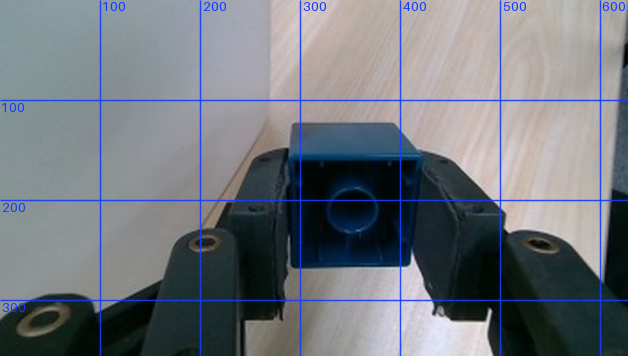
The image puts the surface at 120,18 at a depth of 6.9 centimeters.
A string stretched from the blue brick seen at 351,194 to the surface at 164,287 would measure 5.2 centimeters.
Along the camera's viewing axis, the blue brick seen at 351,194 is 9.8 centimeters out.
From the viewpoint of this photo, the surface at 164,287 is 5.9 centimeters away.
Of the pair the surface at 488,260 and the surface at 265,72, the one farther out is the surface at 265,72.
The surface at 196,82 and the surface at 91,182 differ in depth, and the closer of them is the surface at 91,182.
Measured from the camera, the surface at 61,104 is 6.6 centimeters away.
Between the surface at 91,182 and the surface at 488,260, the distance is 7.7 centimeters.
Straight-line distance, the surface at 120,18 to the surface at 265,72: 9.6 centimeters.
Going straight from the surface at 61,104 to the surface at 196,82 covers 4.5 centimeters.
